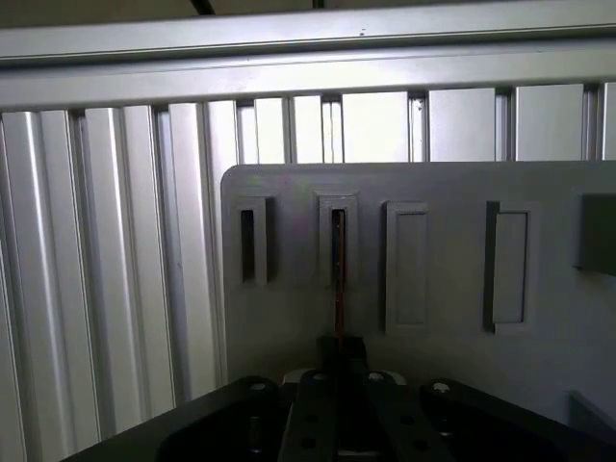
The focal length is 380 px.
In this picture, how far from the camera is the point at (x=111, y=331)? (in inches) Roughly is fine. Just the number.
7
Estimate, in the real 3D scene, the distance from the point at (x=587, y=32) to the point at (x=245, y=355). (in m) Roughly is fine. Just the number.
0.21
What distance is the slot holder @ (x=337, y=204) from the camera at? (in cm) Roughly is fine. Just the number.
16
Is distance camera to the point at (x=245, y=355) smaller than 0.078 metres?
No
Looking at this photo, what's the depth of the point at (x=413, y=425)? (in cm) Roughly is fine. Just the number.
9
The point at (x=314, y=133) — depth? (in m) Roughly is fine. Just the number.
0.17
